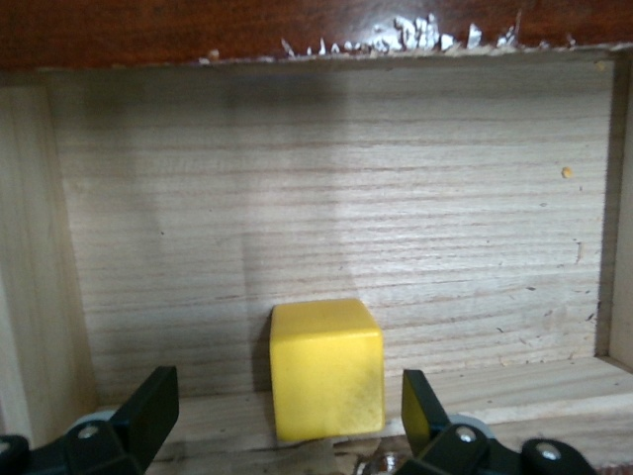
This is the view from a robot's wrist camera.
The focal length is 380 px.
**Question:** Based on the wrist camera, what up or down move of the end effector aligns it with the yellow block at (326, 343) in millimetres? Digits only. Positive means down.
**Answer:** -15

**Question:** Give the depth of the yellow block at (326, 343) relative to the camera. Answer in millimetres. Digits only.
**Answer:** 164

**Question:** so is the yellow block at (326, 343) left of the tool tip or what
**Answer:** nope

